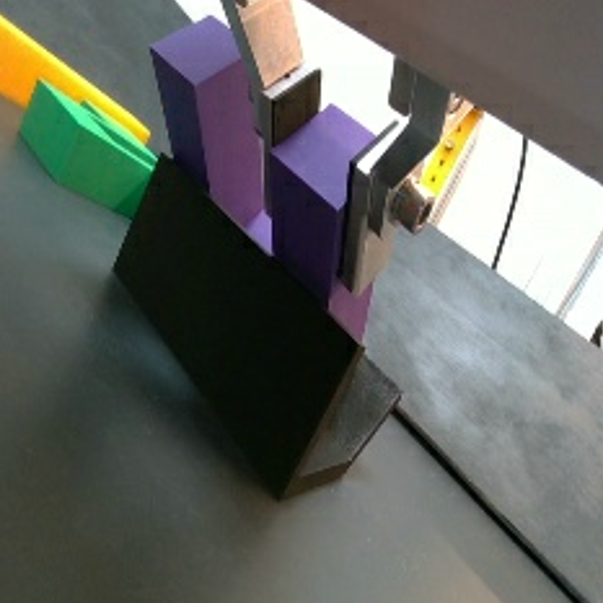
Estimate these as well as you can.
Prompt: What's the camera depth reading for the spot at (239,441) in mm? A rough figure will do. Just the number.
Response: 148

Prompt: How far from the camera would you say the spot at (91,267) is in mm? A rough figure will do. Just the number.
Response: 180

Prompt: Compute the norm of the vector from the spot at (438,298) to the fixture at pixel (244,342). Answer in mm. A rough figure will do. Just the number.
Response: 320

